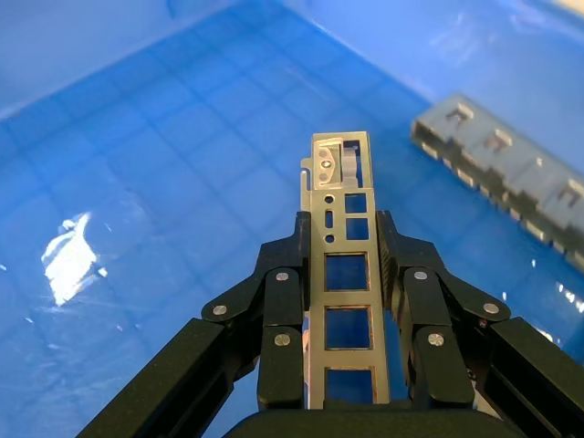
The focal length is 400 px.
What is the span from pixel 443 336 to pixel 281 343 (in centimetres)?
3.9

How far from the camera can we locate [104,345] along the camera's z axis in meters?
0.170

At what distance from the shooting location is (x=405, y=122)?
22.2 centimetres

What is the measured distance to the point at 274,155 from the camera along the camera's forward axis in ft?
0.710

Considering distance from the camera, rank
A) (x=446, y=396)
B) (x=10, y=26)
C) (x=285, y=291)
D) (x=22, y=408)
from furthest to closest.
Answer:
(x=10, y=26) > (x=22, y=408) > (x=285, y=291) > (x=446, y=396)

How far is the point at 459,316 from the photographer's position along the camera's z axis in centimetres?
10.8

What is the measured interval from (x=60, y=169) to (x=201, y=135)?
76mm

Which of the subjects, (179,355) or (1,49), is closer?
(179,355)

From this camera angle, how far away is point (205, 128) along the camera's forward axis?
0.230 metres

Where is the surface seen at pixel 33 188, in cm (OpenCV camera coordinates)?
(-13.4, -1.6, 21.5)

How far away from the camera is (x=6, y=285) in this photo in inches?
7.40

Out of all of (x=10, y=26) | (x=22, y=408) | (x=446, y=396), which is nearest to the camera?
(x=446, y=396)

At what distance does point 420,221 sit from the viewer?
0.619 feet

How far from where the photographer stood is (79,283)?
18.6 centimetres

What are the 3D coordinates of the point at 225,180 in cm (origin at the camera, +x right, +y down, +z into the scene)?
(-3.4, -2.0, 21.0)

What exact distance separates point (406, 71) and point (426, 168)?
68 mm

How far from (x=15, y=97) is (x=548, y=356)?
0.285 m

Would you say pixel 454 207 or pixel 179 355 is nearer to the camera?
pixel 179 355

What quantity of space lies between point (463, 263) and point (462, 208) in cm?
3.0

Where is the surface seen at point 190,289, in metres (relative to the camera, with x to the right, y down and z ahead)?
(-0.045, 0.032, 0.180)

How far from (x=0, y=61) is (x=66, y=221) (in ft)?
0.320

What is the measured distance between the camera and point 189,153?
221 millimetres

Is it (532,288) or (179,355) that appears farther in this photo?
(532,288)
